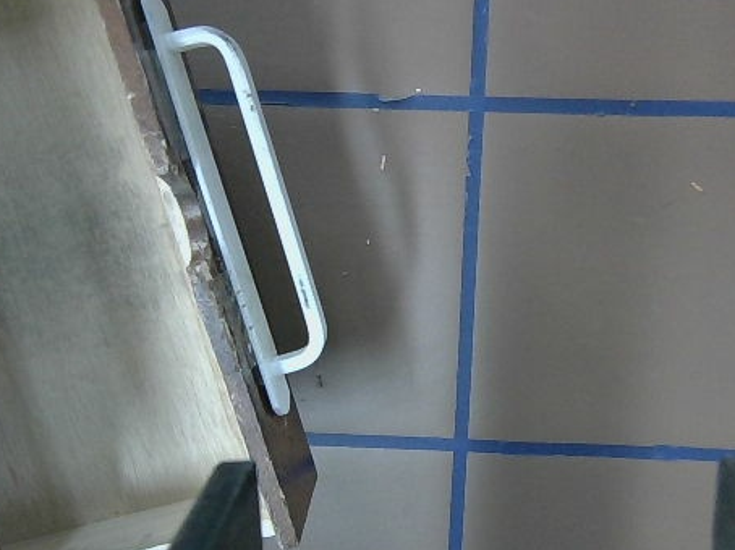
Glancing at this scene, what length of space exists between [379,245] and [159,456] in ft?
0.62

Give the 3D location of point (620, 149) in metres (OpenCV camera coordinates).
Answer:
(0.162, -0.080, 0.475)

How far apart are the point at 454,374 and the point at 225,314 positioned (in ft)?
0.73

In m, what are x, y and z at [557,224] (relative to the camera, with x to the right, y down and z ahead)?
(0.124, -0.033, 0.489)

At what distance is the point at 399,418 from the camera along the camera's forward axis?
52.8 cm

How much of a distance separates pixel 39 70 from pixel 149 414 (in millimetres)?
183

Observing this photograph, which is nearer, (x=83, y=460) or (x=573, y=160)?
(x=83, y=460)

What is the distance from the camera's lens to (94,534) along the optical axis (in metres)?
0.41

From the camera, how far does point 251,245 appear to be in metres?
0.52

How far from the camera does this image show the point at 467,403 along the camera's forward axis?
0.52 metres

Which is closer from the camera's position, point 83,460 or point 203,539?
point 203,539

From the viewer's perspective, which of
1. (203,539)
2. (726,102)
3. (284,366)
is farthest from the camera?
(726,102)

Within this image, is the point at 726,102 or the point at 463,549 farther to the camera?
the point at 463,549

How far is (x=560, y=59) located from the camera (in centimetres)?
46.9

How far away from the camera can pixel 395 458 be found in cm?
53.4

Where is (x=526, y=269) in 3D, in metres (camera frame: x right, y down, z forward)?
(0.106, -0.004, 0.497)

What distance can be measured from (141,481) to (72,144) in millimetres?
182

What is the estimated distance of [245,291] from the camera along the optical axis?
35.9cm

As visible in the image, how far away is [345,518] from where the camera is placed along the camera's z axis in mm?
548

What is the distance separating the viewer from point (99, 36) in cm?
38.2

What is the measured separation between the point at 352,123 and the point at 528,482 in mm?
276

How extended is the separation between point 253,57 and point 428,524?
343mm

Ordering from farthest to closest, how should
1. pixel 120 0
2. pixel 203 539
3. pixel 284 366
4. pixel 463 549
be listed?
pixel 463 549, pixel 284 366, pixel 120 0, pixel 203 539
